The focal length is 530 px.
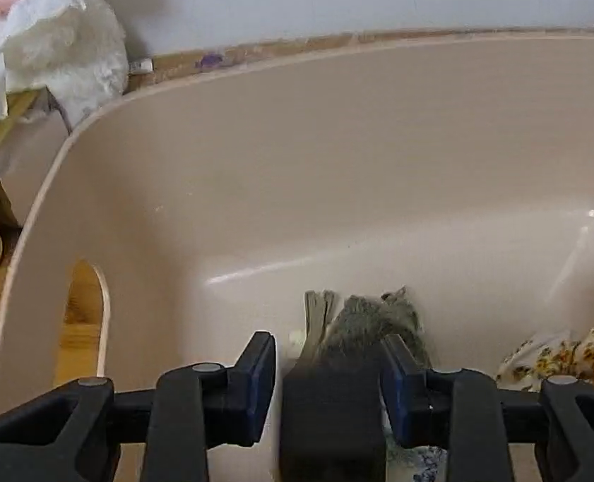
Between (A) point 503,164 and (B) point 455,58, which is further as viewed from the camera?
(A) point 503,164

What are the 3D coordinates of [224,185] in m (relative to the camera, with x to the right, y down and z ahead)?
(-0.036, -0.027, 0.257)

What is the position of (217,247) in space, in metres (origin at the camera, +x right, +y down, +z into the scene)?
(-0.043, 0.004, 0.282)

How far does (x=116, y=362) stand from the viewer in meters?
0.204

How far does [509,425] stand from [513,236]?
0.718 ft

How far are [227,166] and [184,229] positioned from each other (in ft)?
0.140

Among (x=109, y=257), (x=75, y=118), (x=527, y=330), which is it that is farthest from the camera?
(x=75, y=118)

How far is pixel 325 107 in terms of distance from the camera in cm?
23.7

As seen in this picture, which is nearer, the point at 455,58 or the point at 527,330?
the point at 455,58

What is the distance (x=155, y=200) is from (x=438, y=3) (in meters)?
0.378

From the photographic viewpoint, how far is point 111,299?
0.216 meters

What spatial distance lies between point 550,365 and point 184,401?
0.181 m

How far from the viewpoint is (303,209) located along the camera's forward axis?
27.5cm

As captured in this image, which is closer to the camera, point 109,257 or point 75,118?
point 109,257

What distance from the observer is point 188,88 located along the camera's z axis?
219 mm

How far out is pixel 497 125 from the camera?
25.2 centimetres

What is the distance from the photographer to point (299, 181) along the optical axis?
26.3cm

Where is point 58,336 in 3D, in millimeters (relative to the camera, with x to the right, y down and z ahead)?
(-82, 33, 167)

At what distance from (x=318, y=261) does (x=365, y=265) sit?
1.03 inches

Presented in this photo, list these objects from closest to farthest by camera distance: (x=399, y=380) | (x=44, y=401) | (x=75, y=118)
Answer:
(x=44, y=401)
(x=399, y=380)
(x=75, y=118)

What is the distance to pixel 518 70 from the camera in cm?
23.2

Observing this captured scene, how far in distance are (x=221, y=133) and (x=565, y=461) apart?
0.202m

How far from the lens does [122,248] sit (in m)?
0.232
